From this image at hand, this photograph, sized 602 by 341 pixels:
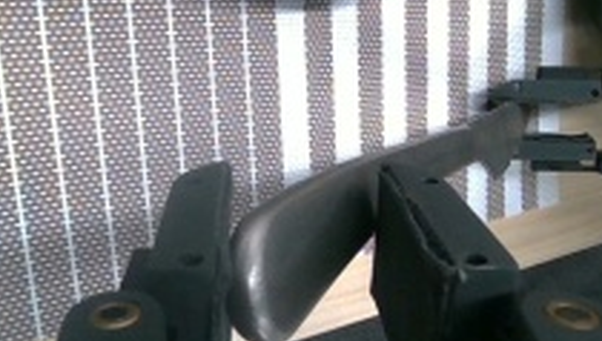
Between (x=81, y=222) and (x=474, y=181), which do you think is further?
(x=474, y=181)

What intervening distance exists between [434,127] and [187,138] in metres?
0.109

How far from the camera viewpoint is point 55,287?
18.4cm

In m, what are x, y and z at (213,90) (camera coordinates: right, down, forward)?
(-0.029, -0.026, 0.202)

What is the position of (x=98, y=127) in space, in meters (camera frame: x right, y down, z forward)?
(-0.061, -0.013, 0.183)

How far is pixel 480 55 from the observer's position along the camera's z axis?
26.7cm

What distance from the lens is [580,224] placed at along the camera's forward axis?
1.075 feet

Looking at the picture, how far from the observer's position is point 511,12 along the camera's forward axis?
0.272 meters

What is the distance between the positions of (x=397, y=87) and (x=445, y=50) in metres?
0.029

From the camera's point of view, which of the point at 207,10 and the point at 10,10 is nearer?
the point at 10,10

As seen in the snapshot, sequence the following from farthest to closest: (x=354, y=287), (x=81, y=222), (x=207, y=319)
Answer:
(x=354, y=287) → (x=81, y=222) → (x=207, y=319)

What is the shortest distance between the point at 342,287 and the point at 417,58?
0.309 ft

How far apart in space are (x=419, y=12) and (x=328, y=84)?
1.96 inches

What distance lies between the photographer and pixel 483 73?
269mm

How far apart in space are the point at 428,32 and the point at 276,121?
0.249 ft

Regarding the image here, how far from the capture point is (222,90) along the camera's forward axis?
0.668 ft

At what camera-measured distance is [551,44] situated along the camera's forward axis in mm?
291

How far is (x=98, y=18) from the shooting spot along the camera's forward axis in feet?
0.583

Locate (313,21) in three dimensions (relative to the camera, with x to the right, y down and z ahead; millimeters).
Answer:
(4, -52, 219)

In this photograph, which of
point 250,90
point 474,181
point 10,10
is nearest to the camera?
point 10,10

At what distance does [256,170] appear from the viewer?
0.216 metres

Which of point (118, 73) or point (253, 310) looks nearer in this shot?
point (253, 310)
